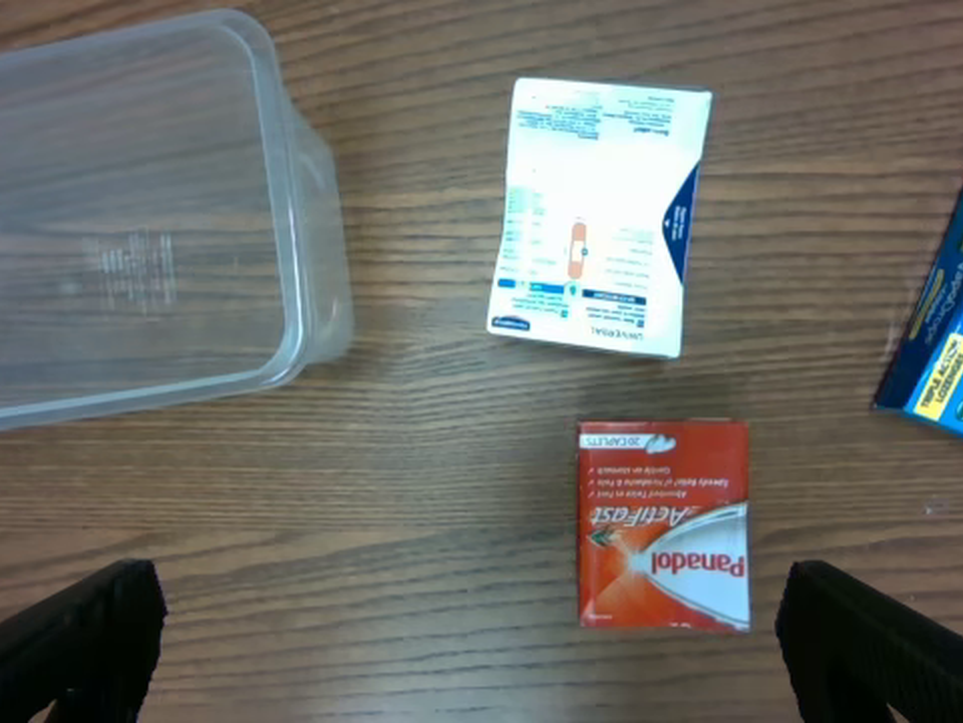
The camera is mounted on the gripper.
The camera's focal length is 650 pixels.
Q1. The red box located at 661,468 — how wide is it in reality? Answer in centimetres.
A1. 6.7

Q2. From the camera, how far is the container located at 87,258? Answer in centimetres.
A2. 33.8

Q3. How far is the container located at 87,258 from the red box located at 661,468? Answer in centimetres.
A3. 30.3

